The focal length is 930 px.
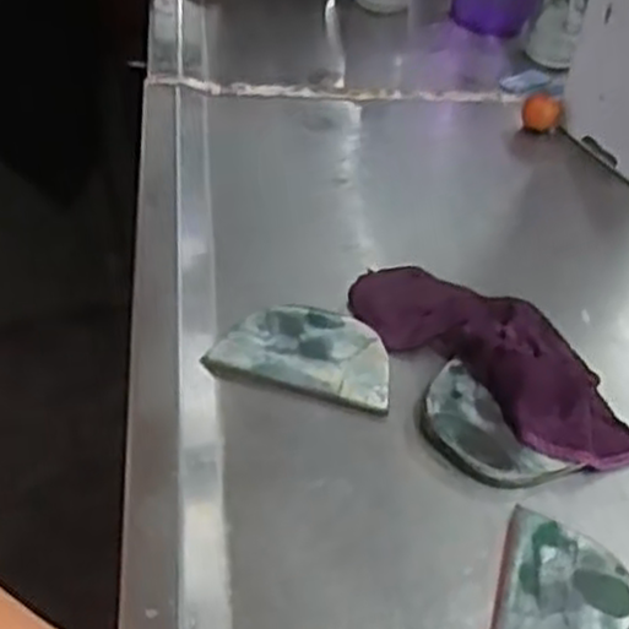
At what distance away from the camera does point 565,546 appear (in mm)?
411

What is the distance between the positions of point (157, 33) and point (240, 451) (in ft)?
1.535

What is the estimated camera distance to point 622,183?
66.1 cm

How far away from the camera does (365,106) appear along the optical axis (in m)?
0.715

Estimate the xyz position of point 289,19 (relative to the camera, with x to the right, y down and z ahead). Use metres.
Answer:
(-0.020, -0.265, 0.852)

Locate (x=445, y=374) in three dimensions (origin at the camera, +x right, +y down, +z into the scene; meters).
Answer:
(0.071, 0.032, 0.489)

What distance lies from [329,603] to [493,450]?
118 millimetres

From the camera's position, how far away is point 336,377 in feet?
1.591

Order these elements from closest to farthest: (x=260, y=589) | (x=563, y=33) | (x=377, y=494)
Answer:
(x=260, y=589), (x=377, y=494), (x=563, y=33)

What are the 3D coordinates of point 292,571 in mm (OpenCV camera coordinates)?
(-9, 109, 392)

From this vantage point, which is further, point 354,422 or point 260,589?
point 354,422

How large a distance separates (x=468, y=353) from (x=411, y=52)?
1.339ft

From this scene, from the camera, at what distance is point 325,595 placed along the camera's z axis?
0.387 meters

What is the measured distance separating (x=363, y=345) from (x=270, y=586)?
15.8 centimetres

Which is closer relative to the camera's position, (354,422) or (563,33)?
(354,422)

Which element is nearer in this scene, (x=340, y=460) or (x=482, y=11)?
(x=340, y=460)

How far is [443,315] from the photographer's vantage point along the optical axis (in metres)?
0.512

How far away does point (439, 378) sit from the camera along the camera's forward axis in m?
0.486

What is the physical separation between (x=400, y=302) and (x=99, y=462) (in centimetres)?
79.0

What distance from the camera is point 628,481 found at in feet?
1.493

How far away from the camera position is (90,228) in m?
1.514

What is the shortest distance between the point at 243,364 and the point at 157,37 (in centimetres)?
41.1

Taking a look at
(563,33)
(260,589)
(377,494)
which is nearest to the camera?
(260,589)
